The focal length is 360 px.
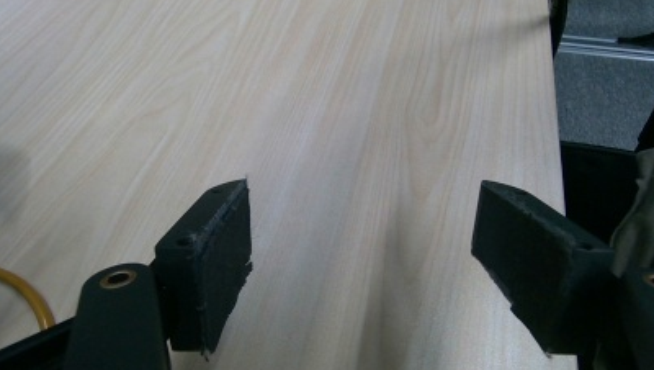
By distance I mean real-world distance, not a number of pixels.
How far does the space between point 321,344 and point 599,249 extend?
0.378 feet

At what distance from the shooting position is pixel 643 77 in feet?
3.595

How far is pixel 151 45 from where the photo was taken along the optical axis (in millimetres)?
278

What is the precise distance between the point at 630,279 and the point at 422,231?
0.110m

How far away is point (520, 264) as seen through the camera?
0.273 ft

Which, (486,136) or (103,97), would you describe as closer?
(486,136)

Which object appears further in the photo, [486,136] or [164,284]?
[486,136]

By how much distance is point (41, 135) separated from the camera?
0.236 m

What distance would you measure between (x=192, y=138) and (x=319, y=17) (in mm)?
140

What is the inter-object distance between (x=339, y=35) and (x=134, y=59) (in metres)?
0.156

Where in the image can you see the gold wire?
(18,284)

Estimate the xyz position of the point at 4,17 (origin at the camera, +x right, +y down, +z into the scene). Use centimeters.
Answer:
(-29.0, -15.1, 32.1)

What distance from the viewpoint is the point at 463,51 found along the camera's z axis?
0.241 m

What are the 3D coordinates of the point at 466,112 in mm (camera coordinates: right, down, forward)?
(85, -44, 212)

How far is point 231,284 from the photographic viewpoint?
0.283ft

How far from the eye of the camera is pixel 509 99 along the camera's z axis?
215 mm

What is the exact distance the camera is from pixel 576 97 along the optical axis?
1.080 meters

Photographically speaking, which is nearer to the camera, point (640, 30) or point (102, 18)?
point (102, 18)
